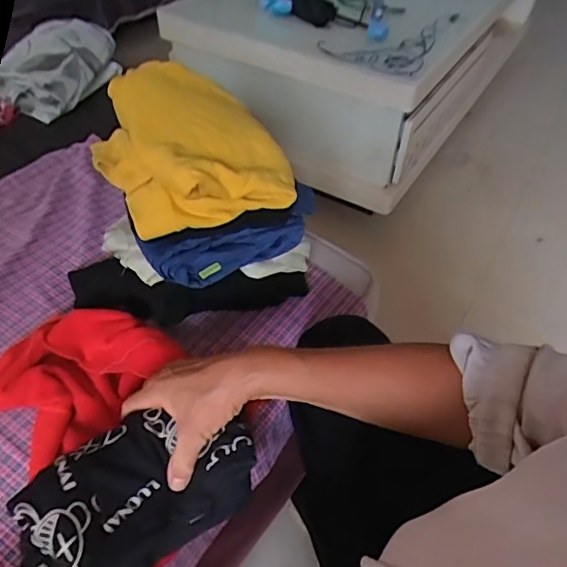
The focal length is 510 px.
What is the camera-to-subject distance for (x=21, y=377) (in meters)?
0.521

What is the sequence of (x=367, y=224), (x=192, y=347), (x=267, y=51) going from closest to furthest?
1. (x=192, y=347)
2. (x=267, y=51)
3. (x=367, y=224)

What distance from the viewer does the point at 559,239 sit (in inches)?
55.28

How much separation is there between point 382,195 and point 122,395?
36.19 inches

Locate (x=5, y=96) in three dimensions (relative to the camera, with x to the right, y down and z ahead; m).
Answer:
(-0.521, -0.351, 0.963)

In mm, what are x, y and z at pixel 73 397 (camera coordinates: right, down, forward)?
(-217, 118, 531)

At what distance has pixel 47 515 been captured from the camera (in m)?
0.375

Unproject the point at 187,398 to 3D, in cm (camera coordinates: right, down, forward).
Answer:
(-8.1, 9.7, 43.6)

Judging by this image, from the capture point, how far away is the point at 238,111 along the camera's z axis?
60.9cm

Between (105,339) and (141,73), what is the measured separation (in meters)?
0.305

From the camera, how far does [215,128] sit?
0.551 meters

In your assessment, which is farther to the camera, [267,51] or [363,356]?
[267,51]

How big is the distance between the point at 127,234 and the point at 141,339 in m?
0.130

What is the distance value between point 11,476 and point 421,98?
40.39 inches

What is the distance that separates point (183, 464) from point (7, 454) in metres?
0.202

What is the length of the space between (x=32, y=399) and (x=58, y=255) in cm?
24.6

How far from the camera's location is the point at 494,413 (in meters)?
0.362

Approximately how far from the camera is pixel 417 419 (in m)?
0.402

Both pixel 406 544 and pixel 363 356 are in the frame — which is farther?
pixel 363 356

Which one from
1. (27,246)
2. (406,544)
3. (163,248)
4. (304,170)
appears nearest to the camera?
(406,544)

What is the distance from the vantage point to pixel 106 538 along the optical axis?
389 mm

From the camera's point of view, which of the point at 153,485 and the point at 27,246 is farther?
the point at 27,246

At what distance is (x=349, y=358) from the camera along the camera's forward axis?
41.4 cm
